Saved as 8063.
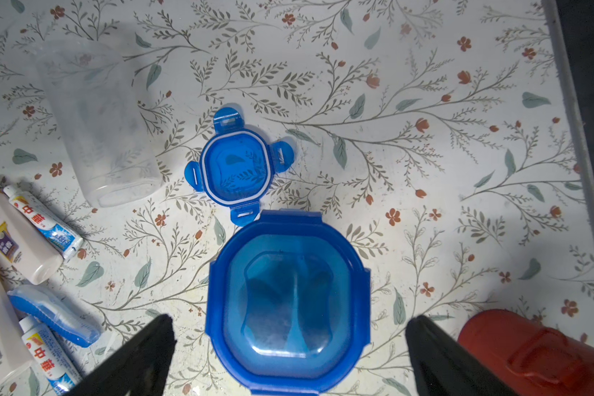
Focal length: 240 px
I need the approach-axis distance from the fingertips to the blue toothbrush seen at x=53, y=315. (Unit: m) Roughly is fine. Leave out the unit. 0.11
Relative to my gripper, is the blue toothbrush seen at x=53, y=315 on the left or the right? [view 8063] left
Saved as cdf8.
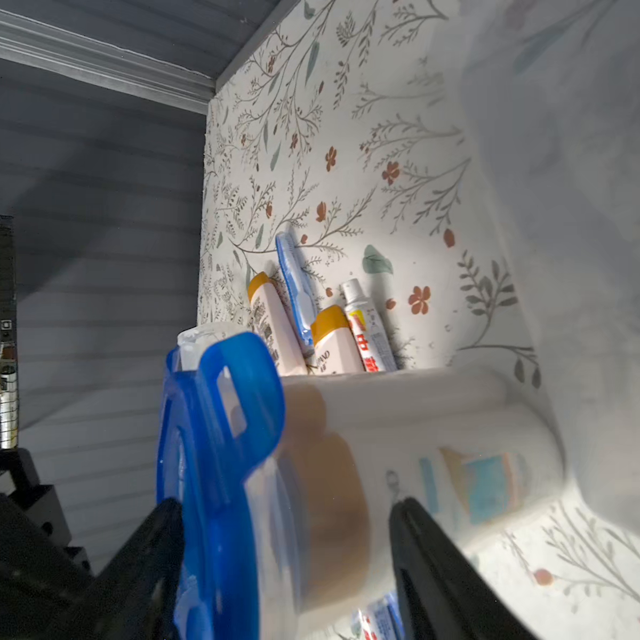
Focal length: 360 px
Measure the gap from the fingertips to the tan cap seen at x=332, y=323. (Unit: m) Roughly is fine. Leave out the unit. 0.17
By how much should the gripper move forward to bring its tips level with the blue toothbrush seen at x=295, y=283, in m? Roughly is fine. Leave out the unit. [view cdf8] 0.23
